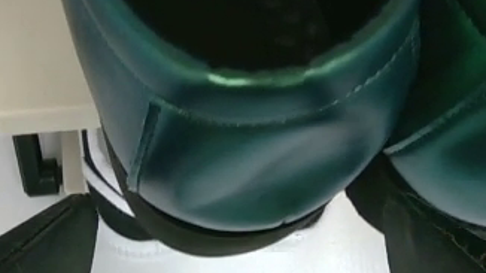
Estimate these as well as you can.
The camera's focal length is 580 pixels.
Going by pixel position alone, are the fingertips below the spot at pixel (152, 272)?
No.
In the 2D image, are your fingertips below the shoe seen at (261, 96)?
Yes.
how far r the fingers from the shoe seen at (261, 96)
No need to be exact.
~5 cm.
